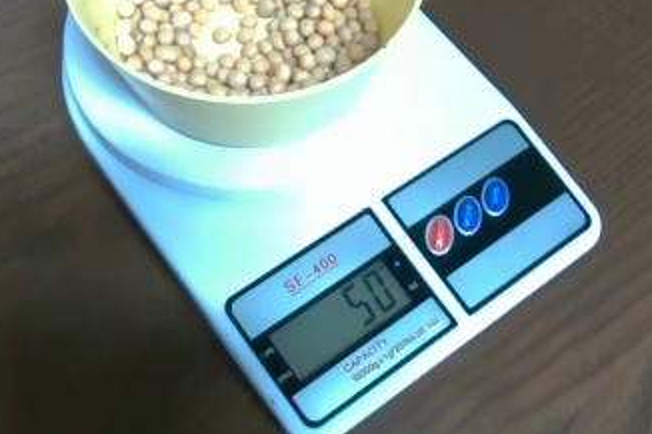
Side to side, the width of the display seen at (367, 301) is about 20 mm.
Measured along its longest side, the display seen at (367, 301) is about 52 mm.
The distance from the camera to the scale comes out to 245 mm.
